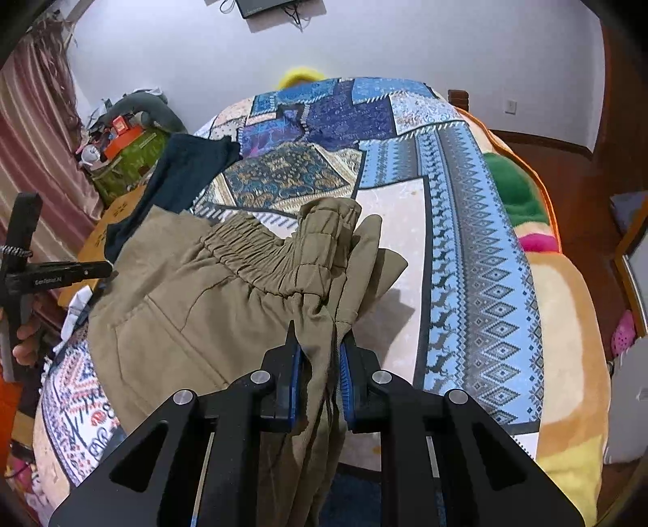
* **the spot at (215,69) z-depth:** 102.9 cm
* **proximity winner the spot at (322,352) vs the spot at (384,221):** the spot at (322,352)
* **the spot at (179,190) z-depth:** 42.0 cm
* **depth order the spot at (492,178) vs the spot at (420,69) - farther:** the spot at (420,69)
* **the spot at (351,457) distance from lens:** 11.8 cm
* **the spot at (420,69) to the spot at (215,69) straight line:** 115.7 cm
